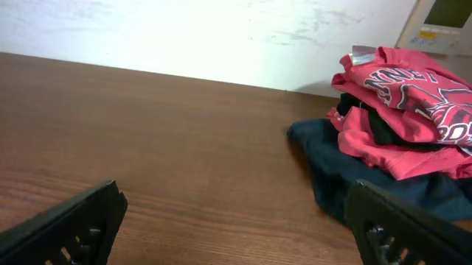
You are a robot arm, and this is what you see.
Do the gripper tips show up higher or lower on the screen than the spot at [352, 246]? Higher.
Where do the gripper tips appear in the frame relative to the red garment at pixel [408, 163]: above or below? Below.
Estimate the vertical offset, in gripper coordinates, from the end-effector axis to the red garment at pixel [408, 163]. Down by 3.1 inches.
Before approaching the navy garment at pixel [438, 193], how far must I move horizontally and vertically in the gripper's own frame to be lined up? Right by 9.8 inches and down by 4.7 inches.
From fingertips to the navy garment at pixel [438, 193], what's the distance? Approx. 12.6 inches.
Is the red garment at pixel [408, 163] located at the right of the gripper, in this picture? Yes.
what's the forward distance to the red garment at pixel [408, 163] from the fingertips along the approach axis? Approx. 6.6 inches.
